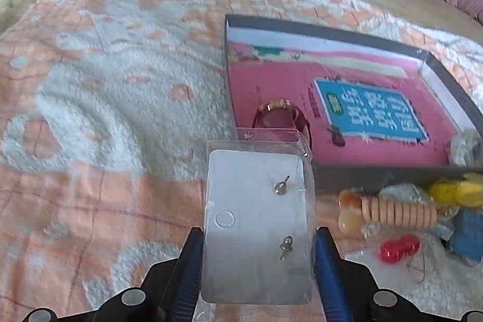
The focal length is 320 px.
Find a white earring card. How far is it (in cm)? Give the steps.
Pixel: (259, 196)
Edges: (204, 221), (313, 224)
Apparent size = sqrt((313 - 204)^2 + (224 - 221)^2) = 109 px
Actual size: about 4.0 cm
Depth = focal length * actual size / apparent size = 320 * 4.0 / 109 = 11.7 cm
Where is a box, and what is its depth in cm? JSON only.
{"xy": [384, 108], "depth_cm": 33.4}
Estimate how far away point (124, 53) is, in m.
0.328
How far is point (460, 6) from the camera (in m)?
1.011
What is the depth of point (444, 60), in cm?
46.1
